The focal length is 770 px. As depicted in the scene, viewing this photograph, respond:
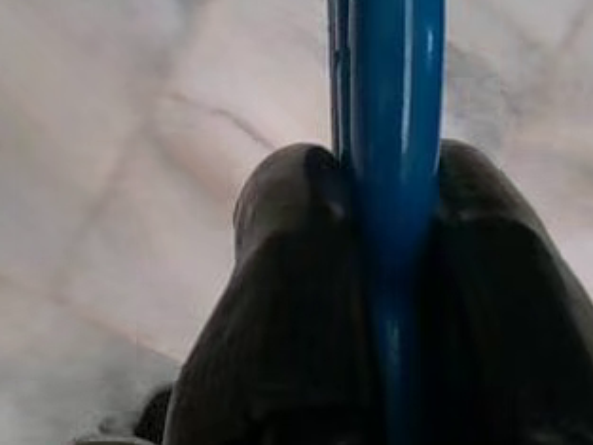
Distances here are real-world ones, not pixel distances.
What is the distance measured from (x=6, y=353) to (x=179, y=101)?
0.825 feet

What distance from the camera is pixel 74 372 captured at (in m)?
0.62

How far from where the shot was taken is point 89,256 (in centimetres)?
62.6

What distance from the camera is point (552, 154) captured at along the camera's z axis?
0.69 meters

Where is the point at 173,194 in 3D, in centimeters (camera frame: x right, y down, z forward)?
(-10.3, -2.4, 63.6)

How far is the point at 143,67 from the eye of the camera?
634 mm

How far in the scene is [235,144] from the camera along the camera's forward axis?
2.111ft

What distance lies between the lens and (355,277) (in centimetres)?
6.4

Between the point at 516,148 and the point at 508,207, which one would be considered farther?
the point at 516,148

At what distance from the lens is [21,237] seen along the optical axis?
620mm

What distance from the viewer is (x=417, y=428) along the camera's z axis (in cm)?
6.9

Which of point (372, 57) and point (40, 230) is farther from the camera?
point (40, 230)

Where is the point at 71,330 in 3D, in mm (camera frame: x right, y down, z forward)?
(-186, 89, 624)

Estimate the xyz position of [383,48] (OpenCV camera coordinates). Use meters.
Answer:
(0.008, -0.016, 0.069)

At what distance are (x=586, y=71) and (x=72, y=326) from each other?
0.50 meters

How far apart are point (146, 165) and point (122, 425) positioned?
0.709 ft

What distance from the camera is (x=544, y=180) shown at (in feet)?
2.24

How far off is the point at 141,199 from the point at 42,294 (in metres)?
0.11

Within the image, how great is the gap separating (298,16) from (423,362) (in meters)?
0.61

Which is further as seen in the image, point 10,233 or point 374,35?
point 10,233

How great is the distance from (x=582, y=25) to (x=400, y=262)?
2.270 feet
